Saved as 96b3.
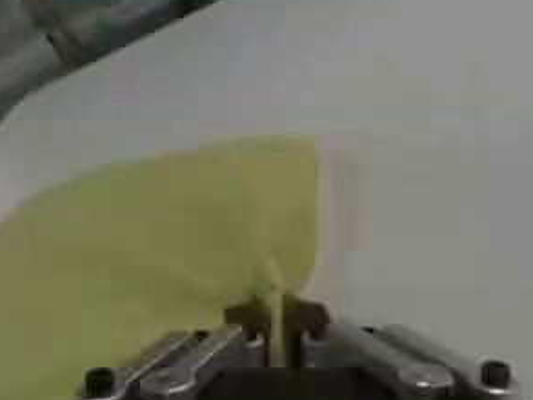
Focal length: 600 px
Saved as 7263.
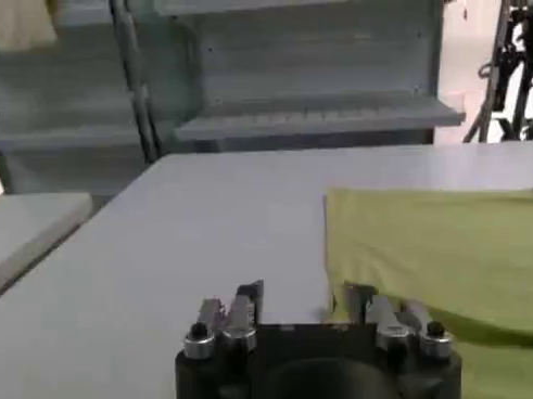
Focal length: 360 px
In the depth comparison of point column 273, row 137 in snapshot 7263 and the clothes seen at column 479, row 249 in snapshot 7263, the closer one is the clothes seen at column 479, row 249 in snapshot 7263.
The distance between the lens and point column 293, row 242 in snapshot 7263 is 382 millimeters.
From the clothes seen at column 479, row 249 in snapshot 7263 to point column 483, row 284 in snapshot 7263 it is 55 millimeters.
